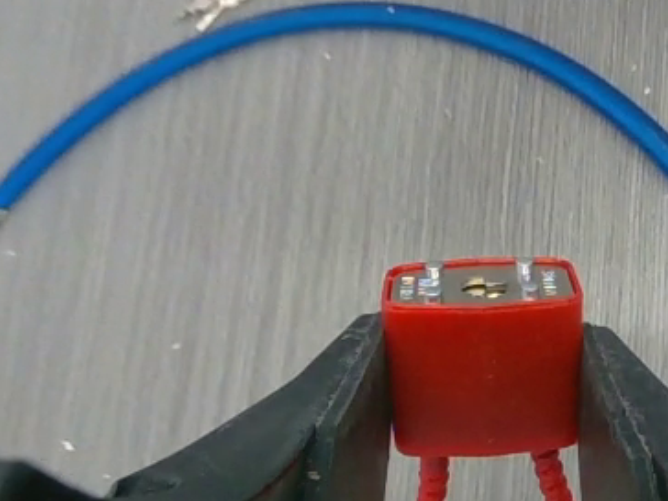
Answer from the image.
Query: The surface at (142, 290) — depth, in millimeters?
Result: 412 mm
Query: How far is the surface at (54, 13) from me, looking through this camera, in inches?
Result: 19.0 in
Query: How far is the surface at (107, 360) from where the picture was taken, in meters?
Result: 0.414 m
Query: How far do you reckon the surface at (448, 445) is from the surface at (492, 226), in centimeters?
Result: 20.0 cm
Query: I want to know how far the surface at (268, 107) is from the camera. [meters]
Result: 0.394 m
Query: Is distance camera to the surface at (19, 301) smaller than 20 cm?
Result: no
